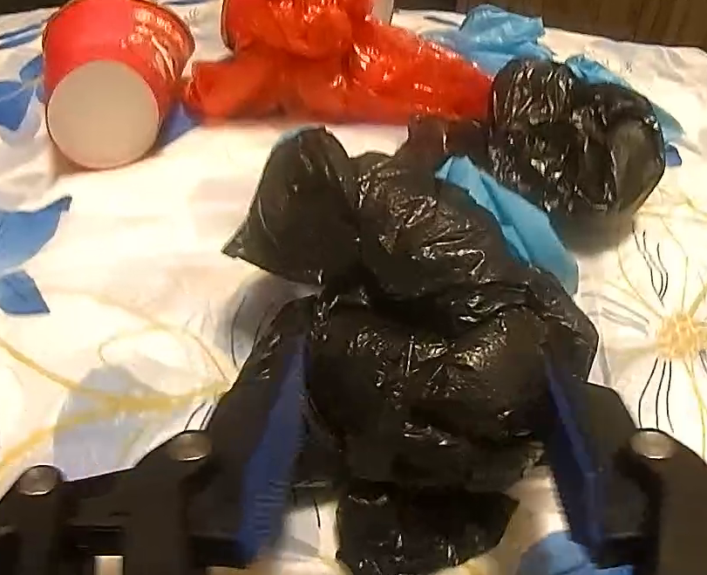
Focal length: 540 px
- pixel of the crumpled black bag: column 424, row 341
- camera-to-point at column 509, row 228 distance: 15 cm.
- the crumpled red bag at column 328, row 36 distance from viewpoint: 21 cm.
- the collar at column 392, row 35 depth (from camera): Not in the image.
